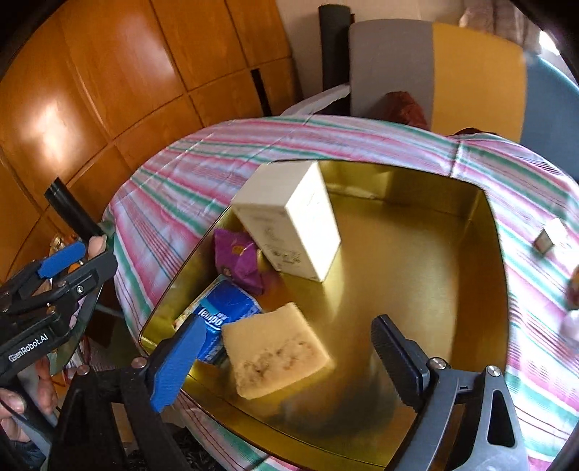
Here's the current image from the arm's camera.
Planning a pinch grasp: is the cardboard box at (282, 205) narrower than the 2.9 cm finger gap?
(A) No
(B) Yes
A
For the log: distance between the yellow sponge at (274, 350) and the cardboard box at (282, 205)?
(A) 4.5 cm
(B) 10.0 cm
B
